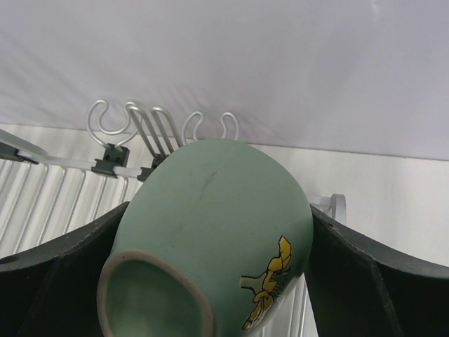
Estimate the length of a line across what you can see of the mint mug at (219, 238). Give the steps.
Actual size: about 7.4 cm
Opposite edges: (116, 238), (311, 238)
Size in the image = 311 - 116 = 195 px
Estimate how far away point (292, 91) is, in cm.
19.3
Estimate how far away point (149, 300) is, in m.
0.08
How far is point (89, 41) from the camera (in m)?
0.18
